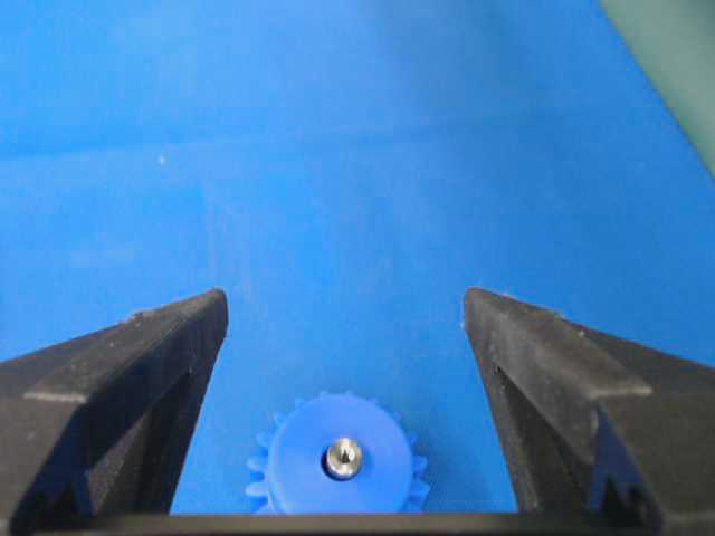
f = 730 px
From the viewpoint, the spot at pixel 665,317 is farther than the spot at pixel 460,481 by approximately 5.0 cm.
When the spot at pixel 656,333 and the small gear at 294,458 are compared by distance to the camera, the closer is the small gear at 294,458.
The z-distance from the camera to the shaft at 343,458 is 23.9 cm.
The distance from the camera to the spot at pixel 146,392 is 10.5 cm.
In this image, the depth of the spot at pixel 423,252 is roughly 34.2 cm.
The spot at pixel 656,401 sits 8.5 cm from the camera.
The segment joining the small gear at 294,458 and the shaft at 343,458 has a length of 1.6 cm.
